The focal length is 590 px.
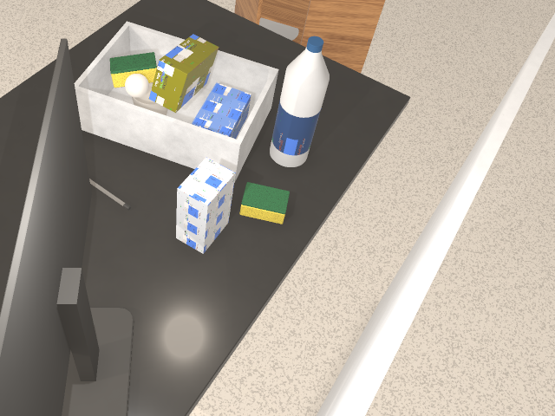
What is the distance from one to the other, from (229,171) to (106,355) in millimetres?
391

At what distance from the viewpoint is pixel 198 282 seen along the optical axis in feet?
3.656

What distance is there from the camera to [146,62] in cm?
127.7

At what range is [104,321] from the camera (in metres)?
1.025

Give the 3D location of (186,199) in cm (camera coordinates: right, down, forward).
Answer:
(-16.3, -1.5, 105.1)

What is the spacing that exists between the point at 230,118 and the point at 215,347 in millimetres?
512

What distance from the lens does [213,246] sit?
3.833 feet

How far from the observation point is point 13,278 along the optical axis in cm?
55.4

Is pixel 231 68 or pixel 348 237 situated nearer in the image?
pixel 231 68

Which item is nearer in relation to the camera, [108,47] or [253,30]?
[108,47]

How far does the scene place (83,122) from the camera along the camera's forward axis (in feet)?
4.202

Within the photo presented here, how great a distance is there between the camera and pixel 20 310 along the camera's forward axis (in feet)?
1.877

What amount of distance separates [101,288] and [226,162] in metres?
0.366

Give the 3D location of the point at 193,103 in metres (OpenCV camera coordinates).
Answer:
(-0.201, -0.251, 1.402)

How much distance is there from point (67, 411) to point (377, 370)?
0.530 metres

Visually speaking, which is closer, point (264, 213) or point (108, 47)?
point (264, 213)

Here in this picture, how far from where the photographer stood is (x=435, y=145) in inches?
109.43
